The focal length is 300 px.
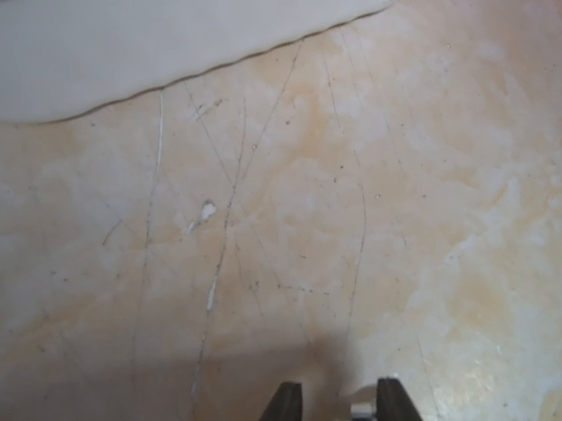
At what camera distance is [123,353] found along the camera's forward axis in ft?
0.382

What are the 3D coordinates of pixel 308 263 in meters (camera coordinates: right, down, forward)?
(0.013, 0.021, 0.124)

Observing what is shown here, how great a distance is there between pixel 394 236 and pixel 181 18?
0.110m

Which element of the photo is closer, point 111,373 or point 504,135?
point 111,373

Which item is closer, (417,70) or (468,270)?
(468,270)

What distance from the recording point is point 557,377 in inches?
4.18

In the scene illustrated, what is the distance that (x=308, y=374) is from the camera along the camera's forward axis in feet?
0.366

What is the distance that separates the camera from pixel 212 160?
13.7 centimetres

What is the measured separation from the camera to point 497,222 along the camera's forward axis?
0.127 meters

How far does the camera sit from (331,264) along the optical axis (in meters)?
0.123

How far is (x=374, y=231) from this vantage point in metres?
0.127

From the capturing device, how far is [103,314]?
0.120 metres

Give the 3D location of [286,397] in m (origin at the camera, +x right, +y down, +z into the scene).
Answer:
(0.002, 0.049, 0.083)

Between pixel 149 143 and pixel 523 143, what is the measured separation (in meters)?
0.182

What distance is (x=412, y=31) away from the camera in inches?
6.24

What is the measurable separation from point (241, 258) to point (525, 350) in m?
0.128

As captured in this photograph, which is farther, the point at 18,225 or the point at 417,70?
the point at 417,70

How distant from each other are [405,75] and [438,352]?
12.8cm

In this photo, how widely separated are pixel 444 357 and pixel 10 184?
0.595ft

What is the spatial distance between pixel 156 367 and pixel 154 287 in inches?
1.05

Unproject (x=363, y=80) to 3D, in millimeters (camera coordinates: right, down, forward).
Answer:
(43, -61, 149)
